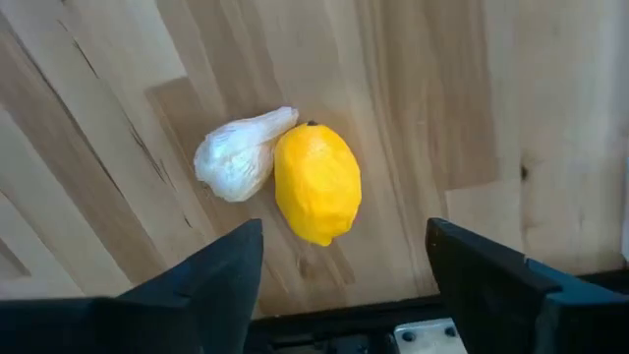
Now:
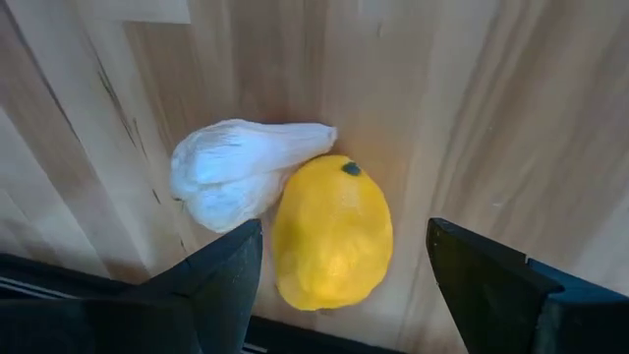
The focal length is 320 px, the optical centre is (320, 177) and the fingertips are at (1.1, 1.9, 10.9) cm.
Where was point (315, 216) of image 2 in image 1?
[297, 155]
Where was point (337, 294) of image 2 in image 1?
[330, 208]
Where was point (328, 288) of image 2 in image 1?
[322, 203]
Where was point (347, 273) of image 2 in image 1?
[332, 186]
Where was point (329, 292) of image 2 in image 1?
[324, 207]
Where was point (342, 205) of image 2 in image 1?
[312, 144]
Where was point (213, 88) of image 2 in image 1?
[210, 113]
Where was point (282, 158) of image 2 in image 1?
[266, 134]
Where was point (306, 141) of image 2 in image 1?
[278, 119]
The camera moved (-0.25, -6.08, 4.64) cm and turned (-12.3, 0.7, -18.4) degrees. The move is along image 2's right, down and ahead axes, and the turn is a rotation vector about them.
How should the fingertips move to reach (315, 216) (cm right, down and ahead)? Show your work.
In image 1: (297, 155)
Lens distortion: small
Without the rotation = (297, 155) rotated by (12.3, -0.7, 18.4) degrees = (312, 78)
Shift in y = 78 - 216 = -138 px
Pixels from centre = 78 - 177 = -99 px
Depth = (focal length * move down - pixels from centre * move ahead) / shift = (320 * (-6.08) - (-99) * 4.64) / (-138) = (-1945.6 - (-459.36)) / (-138) = -1486.24 / (-138) = 10.8 cm
Right of the camera = (x - centre x) * depth / focal length = (315 - 320) * 10.8 / 320 = -0.2 cm
Down from the camera = (y - centre y) * depth / focal length = (216 - 177) * 10.8 / 320 = 1.3 cm
From the fingertips = (right, down, depth) - fingertips = (-0.2, 1.3, 10.8) - (1.1, 1.9, 10.9) = (-1.3, -0.6, -0.1) cm
Would closing now pinch that exact spot? yes
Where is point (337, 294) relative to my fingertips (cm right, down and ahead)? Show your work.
In image 1: (330, 208)
Lens distortion: small
Without the rotation = (330, 208) rotated by (12.3, -0.7, 18.4) degrees = (327, 141)
Shift in y = 141 - 294 = -153 px
Pixels from centre = 141 - 177 = -36 px
Depth = (focal length * move down - pixels from centre * move ahead) / shift = (320 * (-6.08) - (-36) * 4.64) / (-153) = (-1945.6 - (-167.04)) / (-153) = -1778.56 / (-153) = 11.6 cm
Right of the camera = (x - centre x) * depth / focal length = (337 - 320) * 11.6 / 320 = 0.6 cm
Down from the camera = (y - centre y) * depth / focal length = (294 - 177) * 11.6 / 320 = 4.2 cm
From the fingertips = (right, down, depth) - fingertips = (0.6, 4.2, 11.6) - (1.1, 1.9, 10.9) = (-0.5, 2.3, 0.7) cm
Would closing now pinch that exact spot? no
